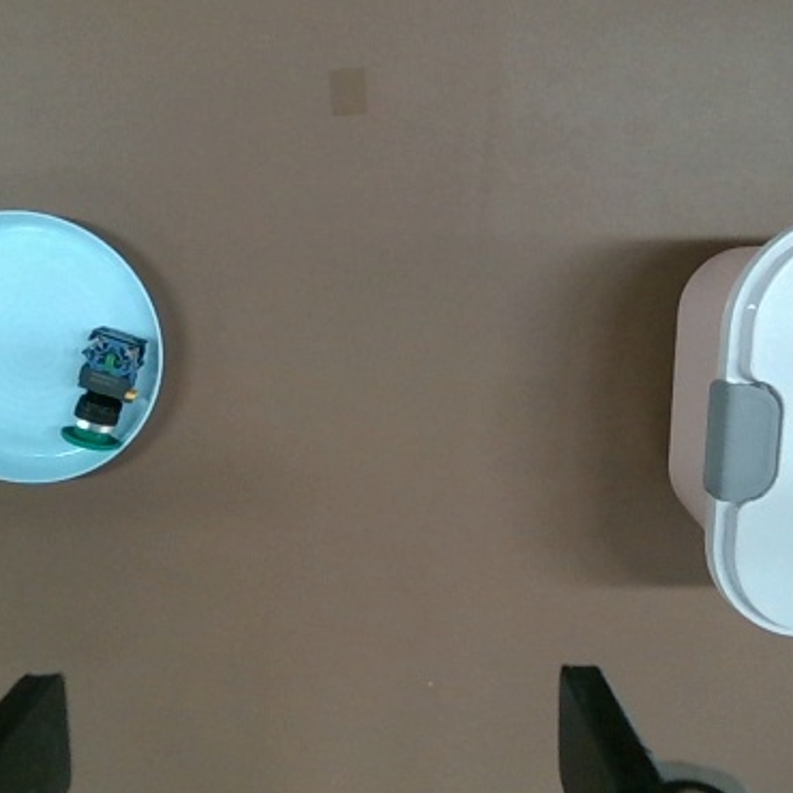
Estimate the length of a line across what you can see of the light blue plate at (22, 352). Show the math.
Real span: about 18.3 cm
Edge pixels: (22, 213), (22, 481)
Span in pixels = 481 - 213 = 268 px
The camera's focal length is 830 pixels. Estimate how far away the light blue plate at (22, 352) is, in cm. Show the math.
Distance from the camera = focal length * real span / span in pixels = 830 * 18.3 / 268 = 56.7 cm
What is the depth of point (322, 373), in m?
0.58
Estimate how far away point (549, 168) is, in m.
0.56
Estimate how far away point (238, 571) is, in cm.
60.8
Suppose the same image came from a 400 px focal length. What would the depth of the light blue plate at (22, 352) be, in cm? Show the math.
Distance from the camera = focal length * real span / span in pixels = 400 * 18.3 / 268 = 27.3 cm
